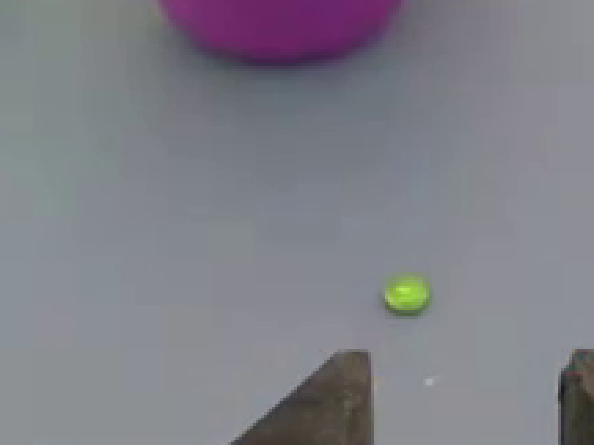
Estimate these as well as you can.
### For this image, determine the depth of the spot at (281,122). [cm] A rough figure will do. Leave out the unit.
37

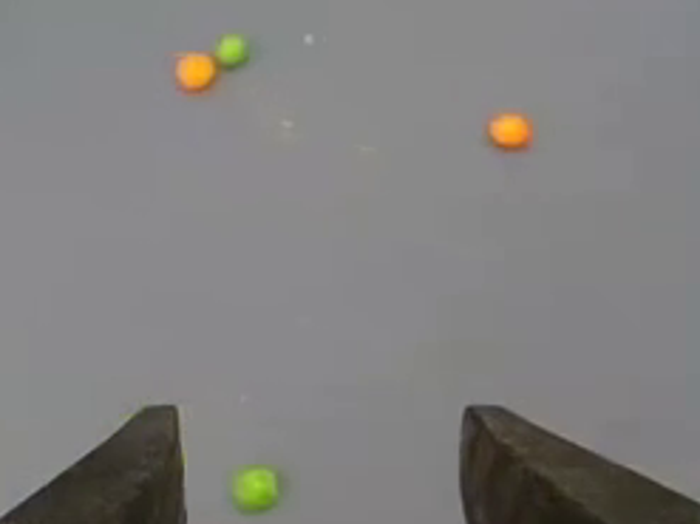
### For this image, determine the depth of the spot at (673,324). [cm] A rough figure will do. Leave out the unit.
33

